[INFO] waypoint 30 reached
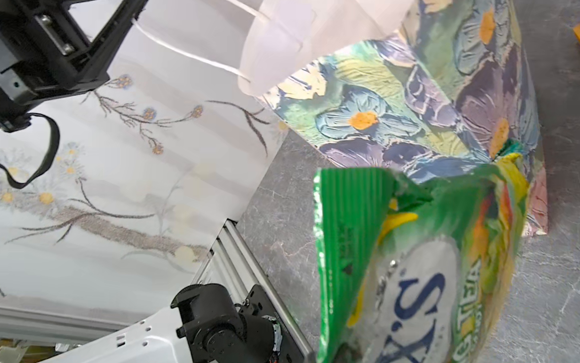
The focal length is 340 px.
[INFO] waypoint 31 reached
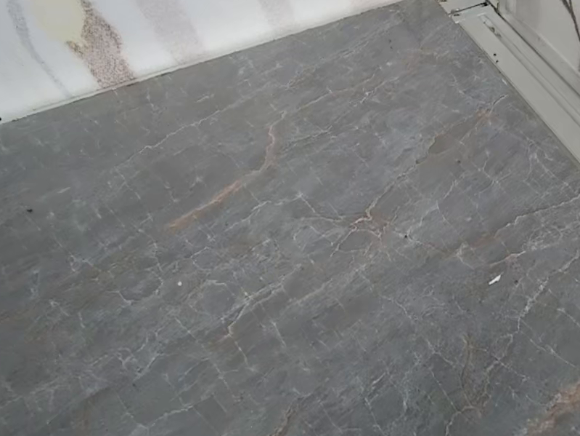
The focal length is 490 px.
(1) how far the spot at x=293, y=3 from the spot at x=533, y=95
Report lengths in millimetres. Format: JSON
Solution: {"estimate_mm": 259}
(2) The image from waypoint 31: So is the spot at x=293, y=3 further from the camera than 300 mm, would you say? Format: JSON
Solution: {"estimate": true}
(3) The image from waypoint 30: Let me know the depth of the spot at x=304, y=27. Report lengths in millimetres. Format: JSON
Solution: {"estimate_mm": 315}
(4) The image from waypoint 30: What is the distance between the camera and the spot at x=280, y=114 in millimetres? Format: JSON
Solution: {"estimate_mm": 234}
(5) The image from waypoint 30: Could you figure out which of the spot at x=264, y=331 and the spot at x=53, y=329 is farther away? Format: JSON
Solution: {"estimate": "spot at x=53, y=329"}
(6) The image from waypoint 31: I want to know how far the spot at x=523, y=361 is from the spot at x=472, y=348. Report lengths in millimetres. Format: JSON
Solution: {"estimate_mm": 27}
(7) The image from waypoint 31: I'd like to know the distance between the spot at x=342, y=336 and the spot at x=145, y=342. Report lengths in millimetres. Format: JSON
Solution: {"estimate_mm": 116}
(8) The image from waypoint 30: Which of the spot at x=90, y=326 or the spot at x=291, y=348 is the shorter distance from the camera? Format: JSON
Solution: {"estimate": "spot at x=291, y=348"}
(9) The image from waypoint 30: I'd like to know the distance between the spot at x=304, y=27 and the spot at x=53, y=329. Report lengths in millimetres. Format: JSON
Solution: {"estimate_mm": 705}
